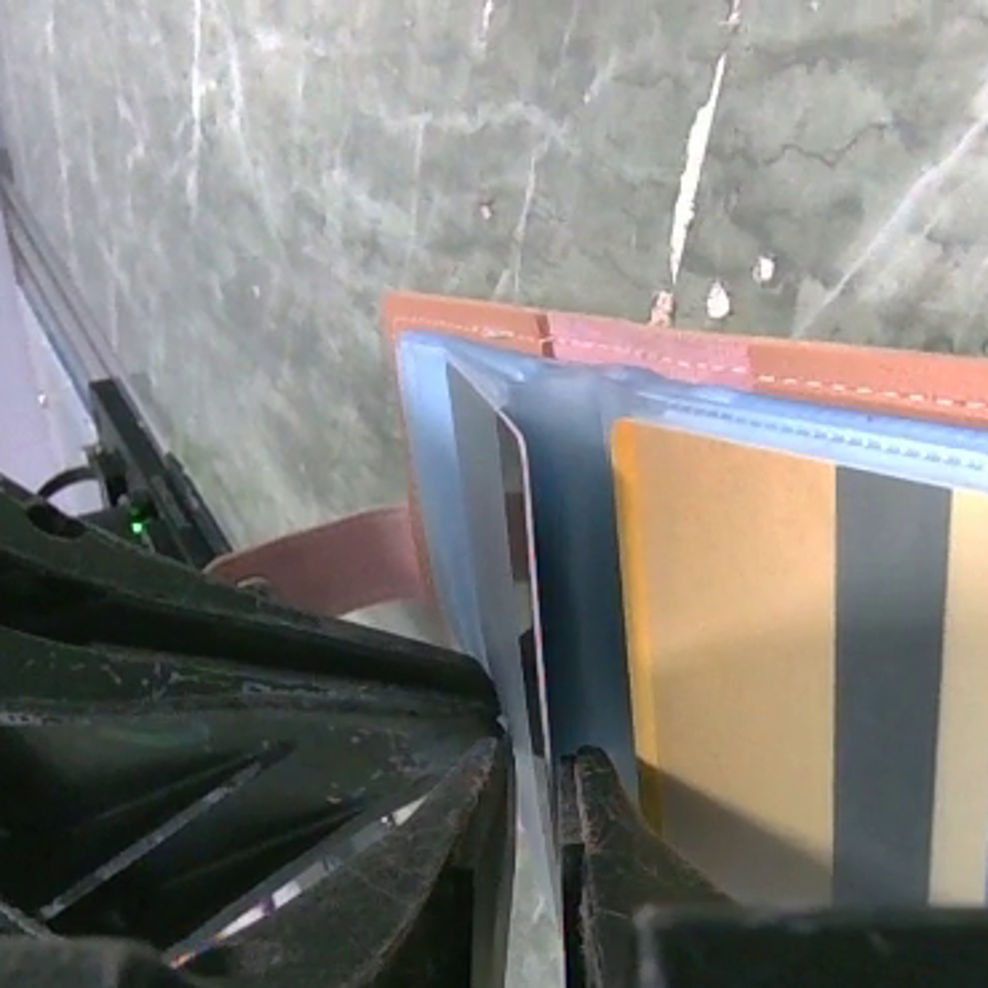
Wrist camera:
Is the orange-gold credit card seen at 815,607 rightward of where the gripper currently is?
A) Yes
B) No
=> A)
